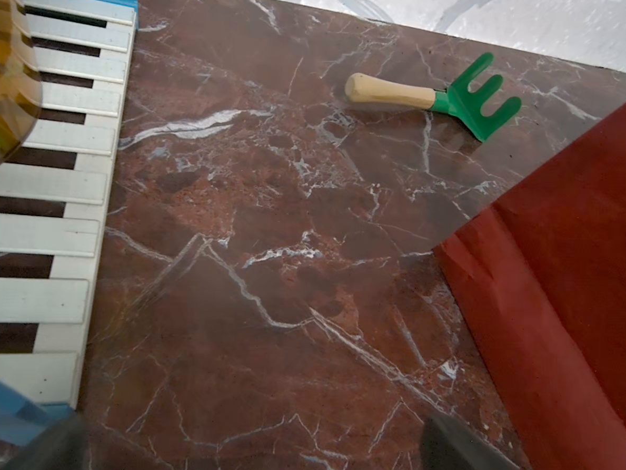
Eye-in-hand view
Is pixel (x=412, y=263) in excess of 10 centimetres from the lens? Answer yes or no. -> yes
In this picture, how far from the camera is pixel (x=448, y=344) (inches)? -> About 9.5 inches.
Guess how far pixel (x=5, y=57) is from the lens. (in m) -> 0.159 metres.
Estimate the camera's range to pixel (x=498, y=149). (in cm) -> It's roughly 37.7 centimetres from the lens.
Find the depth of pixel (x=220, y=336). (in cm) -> Depth: 18.7 centimetres.
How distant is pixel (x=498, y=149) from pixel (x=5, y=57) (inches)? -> ~15.7 inches
